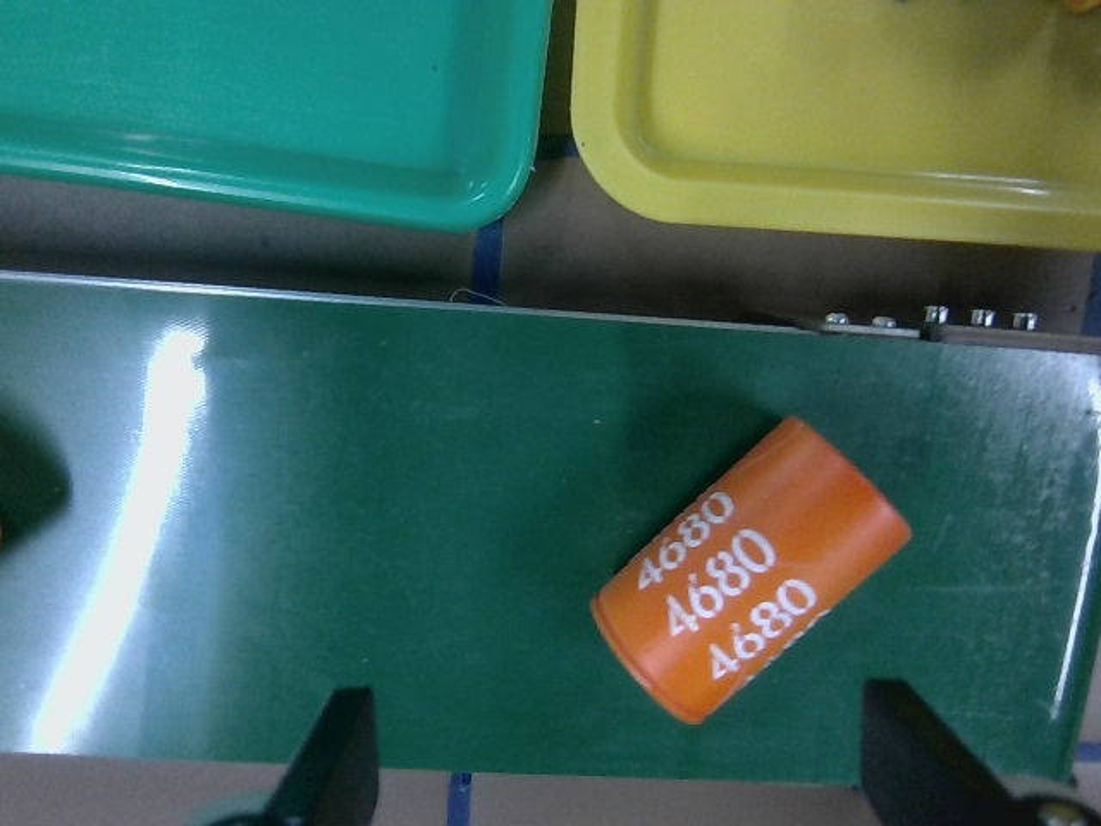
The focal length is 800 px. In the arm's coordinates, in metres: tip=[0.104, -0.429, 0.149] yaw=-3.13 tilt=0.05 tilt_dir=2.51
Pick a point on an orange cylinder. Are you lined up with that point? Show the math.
Orange cylinder: pixel (793, 529)
Where the gripper would land: (582, 564)
Gap right in the image ≈ 0.054 m
Gap up in the image ≈ 0.019 m
Image right, in the arm's axes = (cos(yaw), sin(yaw)) = (cos(-3.13), sin(-3.13)) = (-1.000, -0.012)
Image up, in the arm's axes = (-sin(yaw), cos(yaw)) = (0.012, -1.000)
Move = gap right × image right + gap up × image up = 0.054 × (-1.000, -0.012) + 0.019 × (0.012, -1.000) = (-0.054, -0.020) m
Goal = tip + move = (0.104, -0.429) + (-0.054, -0.020) = (0.050, -0.449) m
Distance to move = √((-0.054)² + (-0.020)²) = 0.058 m
Lined up (within 0.02 m)? 0.058 ≥ 0.02, so no
